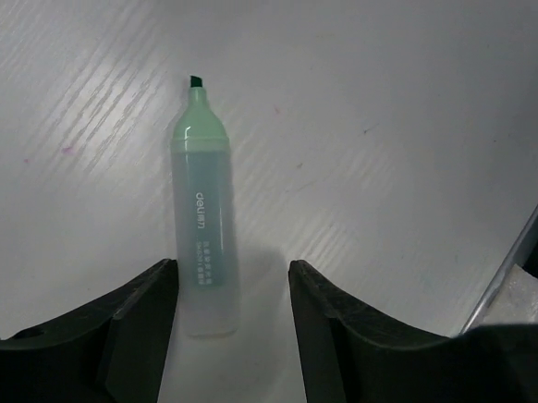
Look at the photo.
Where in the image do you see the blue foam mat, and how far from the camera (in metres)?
No blue foam mat in view, so I can't say.

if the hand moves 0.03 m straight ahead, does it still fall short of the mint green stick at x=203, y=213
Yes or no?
no

